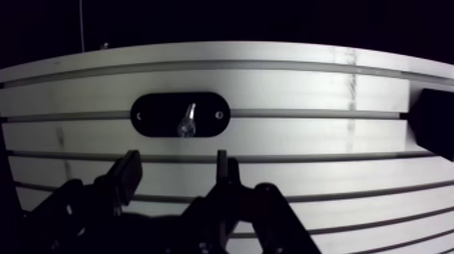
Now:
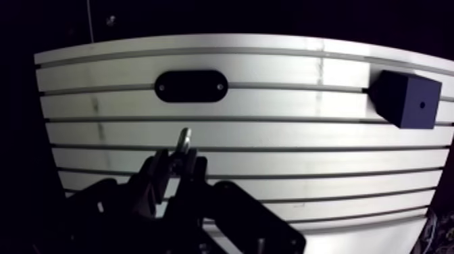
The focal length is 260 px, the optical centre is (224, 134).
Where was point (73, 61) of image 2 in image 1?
[37, 80]
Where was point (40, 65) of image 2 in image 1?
[3, 84]
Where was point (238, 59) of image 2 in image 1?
[244, 76]
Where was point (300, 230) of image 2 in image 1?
out of view
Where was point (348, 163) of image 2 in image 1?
[383, 209]
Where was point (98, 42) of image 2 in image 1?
[66, 56]
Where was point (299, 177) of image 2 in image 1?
[323, 231]
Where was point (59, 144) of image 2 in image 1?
[23, 183]
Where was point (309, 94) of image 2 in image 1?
[336, 123]
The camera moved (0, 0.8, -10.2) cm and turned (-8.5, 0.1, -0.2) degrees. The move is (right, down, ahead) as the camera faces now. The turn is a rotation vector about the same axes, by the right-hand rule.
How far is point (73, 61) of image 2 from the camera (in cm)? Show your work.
Match in image 1: (37, 80)
Lens distortion: too large to triangulate
Estimated depth ≈ 35.5 cm
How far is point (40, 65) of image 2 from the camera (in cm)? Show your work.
Match in image 1: (3, 84)
Lens distortion: too large to triangulate
Estimated depth ≈ 35.7 cm
